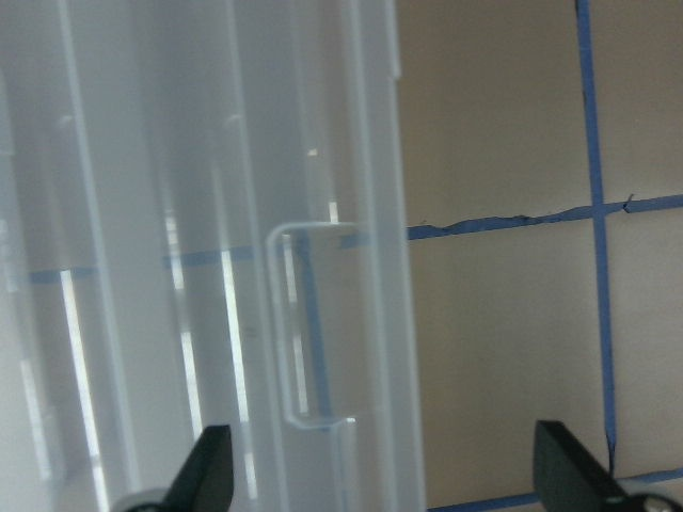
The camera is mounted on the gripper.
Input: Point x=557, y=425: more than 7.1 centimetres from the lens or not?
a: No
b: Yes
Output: b: Yes
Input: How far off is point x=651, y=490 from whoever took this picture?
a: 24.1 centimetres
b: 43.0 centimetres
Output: b: 43.0 centimetres
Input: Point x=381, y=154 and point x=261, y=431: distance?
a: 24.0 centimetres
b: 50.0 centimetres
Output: a: 24.0 centimetres
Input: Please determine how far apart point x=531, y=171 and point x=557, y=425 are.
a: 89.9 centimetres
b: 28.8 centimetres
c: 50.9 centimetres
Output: b: 28.8 centimetres
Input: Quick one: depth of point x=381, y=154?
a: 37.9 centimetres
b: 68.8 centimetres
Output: a: 37.9 centimetres
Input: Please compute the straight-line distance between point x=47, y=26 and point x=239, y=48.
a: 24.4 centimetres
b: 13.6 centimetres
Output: b: 13.6 centimetres
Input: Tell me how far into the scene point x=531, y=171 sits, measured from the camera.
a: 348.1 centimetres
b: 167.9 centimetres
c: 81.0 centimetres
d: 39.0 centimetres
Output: d: 39.0 centimetres
